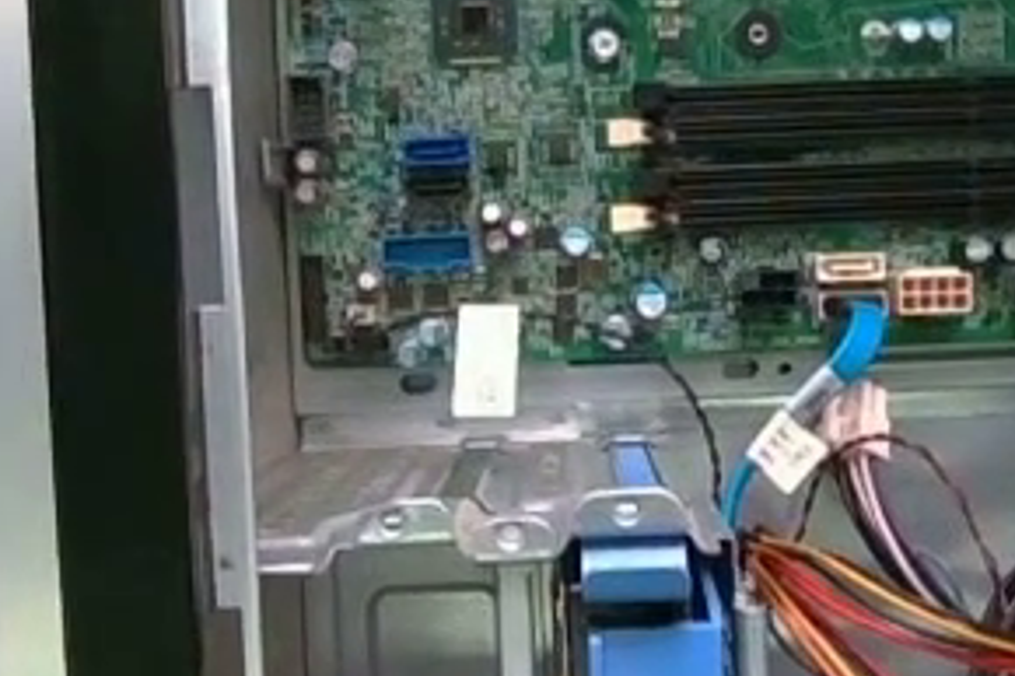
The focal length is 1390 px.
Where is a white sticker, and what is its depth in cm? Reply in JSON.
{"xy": [484, 390], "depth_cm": 29.3}
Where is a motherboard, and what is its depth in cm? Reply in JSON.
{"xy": [694, 43], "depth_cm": 35.2}
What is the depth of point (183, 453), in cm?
19.8
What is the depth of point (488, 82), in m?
0.351
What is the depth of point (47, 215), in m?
0.196
